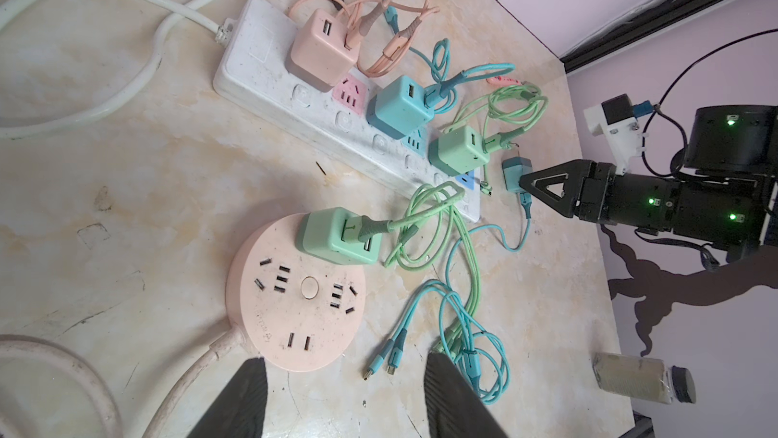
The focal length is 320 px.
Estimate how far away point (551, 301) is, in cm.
48.9
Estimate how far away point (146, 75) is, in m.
0.197
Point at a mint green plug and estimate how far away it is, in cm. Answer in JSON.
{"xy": [321, 242], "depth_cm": 20.0}
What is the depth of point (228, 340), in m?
0.200
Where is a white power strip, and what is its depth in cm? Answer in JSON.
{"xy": [324, 118], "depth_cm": 26.7}
